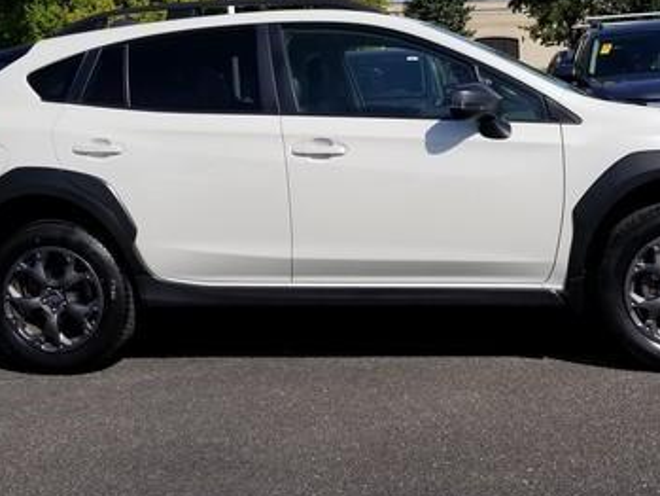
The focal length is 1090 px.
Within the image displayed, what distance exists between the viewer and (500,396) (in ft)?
15.4

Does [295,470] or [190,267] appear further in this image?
[190,267]

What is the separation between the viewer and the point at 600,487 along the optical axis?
3686mm

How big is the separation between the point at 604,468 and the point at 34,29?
722 inches

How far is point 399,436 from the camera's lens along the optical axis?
4285mm

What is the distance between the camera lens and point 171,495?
151 inches

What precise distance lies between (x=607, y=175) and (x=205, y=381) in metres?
2.10

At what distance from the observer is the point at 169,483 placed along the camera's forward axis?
3.95m

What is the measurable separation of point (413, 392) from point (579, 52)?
6.50 m

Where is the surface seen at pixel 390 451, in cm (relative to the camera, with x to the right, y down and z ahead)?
(23, 77, 413)

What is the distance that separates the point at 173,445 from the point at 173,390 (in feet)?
2.44

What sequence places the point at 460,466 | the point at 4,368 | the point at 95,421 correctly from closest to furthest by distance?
the point at 460,466 → the point at 95,421 → the point at 4,368

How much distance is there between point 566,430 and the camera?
4241mm

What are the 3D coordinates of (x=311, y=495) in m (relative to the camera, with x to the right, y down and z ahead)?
(-0.06, 0.84, 3.77)

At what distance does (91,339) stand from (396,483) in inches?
81.2

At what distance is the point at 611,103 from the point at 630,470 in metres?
1.84

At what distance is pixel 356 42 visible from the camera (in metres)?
5.12

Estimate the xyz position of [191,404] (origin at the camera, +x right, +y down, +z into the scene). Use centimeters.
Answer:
(-61, 68, 484)

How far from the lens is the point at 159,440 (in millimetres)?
4403

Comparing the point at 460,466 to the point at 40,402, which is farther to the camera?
the point at 40,402

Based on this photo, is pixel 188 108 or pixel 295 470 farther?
pixel 188 108

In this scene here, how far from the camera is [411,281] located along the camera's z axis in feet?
16.5

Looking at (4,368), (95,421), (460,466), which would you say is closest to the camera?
(460,466)
